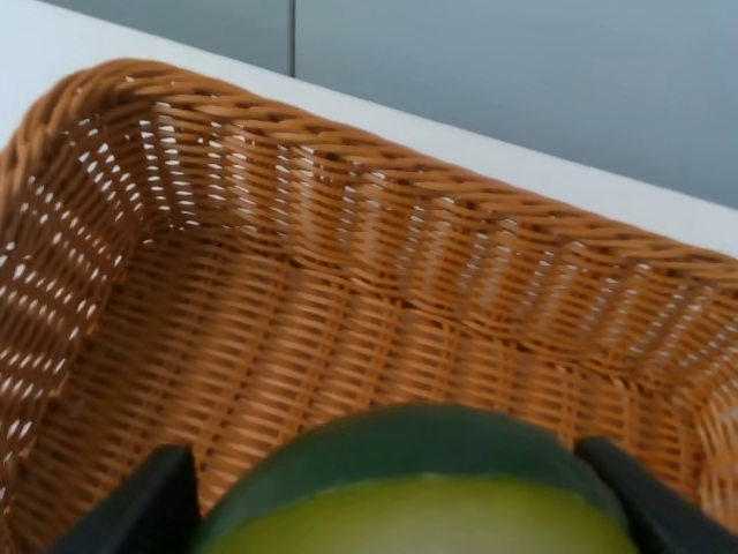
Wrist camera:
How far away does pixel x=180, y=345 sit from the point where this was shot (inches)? Approximately 11.6 in.
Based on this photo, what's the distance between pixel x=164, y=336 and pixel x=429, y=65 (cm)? The distance is about 26.6 cm.
